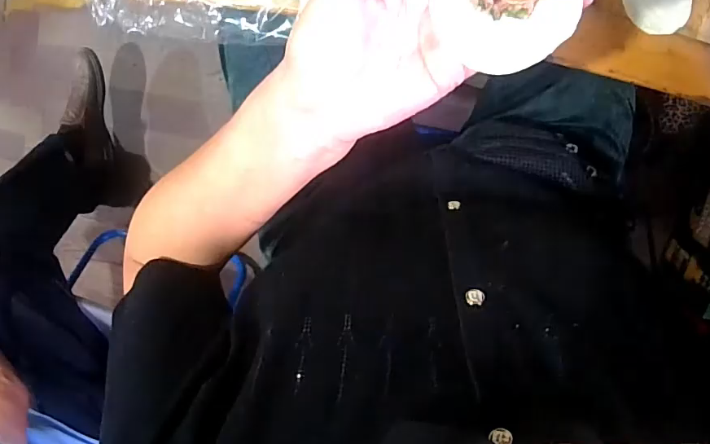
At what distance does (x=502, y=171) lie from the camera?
0.39 metres

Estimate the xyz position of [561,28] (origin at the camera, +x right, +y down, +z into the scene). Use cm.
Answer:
(9.7, -8.7, 20.6)

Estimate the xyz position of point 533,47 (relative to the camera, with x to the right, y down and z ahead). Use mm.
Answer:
(86, -81, 218)

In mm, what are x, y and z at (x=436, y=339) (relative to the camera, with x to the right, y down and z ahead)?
(43, 63, 260)

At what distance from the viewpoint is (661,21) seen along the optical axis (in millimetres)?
337

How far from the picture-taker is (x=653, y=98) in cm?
85.6

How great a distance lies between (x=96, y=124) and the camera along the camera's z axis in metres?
0.98

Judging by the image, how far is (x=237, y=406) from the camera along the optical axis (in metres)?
0.24

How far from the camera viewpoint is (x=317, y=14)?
0.21 m

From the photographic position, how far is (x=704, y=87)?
0.35 meters

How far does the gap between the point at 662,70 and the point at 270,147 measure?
1.094 feet

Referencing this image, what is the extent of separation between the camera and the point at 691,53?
1.135 ft

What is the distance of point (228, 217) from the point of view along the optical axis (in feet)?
1.05

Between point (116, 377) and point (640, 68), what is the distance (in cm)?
46.3

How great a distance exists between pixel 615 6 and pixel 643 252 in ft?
2.83
